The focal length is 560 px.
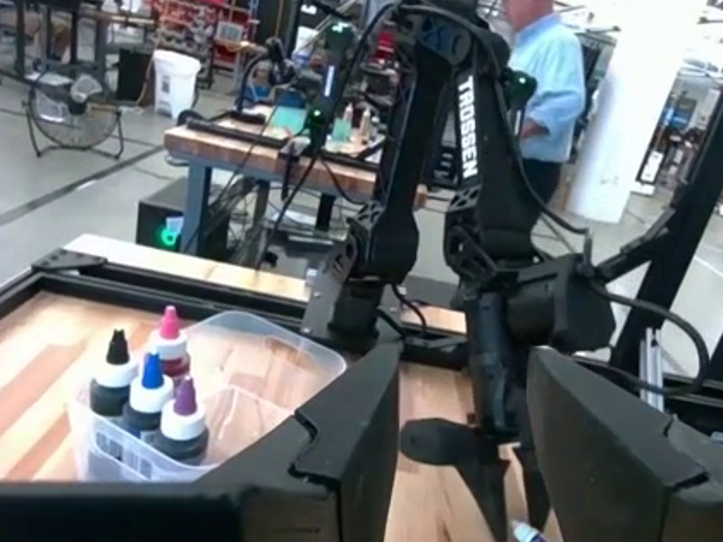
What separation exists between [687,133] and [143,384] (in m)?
4.781

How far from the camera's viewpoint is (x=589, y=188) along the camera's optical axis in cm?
417.4

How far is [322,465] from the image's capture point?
0.207 ft

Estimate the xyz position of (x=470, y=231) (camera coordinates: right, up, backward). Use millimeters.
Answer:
(97, 35, -487)

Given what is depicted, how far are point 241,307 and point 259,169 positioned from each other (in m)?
1.060

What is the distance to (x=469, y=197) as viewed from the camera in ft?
1.623

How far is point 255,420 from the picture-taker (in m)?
0.549

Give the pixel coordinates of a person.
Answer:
(548,81)

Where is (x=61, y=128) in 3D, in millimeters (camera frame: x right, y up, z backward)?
(-2151, 1031, -4280)

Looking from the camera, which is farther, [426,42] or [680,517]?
[426,42]

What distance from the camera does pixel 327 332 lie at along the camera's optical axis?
702 mm

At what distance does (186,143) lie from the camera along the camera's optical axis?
1.715 metres

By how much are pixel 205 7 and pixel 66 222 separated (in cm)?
273.5

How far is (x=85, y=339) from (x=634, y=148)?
4.200 m

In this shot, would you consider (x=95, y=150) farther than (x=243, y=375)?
Yes

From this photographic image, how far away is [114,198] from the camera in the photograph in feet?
11.320

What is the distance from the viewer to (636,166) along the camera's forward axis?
3.998m

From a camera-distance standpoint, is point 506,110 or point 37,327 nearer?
point 506,110
